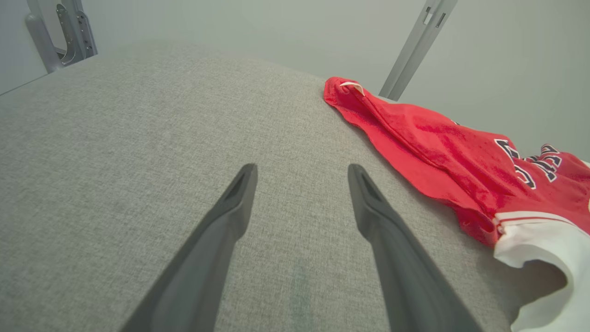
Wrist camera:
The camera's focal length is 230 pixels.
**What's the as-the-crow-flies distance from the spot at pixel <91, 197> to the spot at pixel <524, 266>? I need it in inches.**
13.6 in

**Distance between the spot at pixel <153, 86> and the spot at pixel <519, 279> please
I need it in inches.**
15.5 in

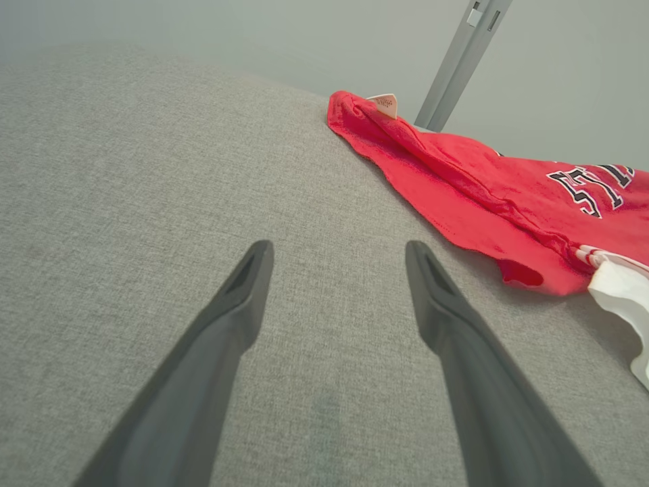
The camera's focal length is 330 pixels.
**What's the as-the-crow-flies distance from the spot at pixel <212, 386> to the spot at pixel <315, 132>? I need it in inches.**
10.8 in

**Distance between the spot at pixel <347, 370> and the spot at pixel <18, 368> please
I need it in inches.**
5.4 in

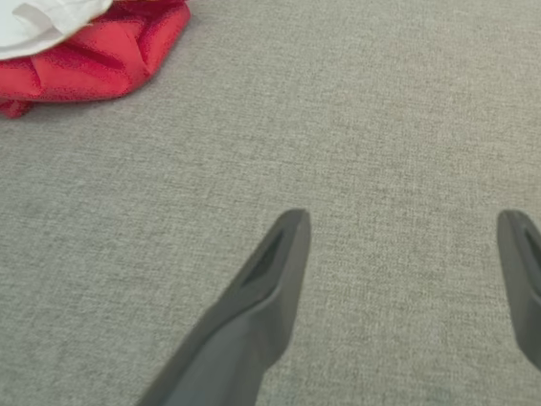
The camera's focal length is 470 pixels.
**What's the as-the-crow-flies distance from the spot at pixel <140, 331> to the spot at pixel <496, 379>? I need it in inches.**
4.6 in

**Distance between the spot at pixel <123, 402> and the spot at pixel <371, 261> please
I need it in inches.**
3.5 in

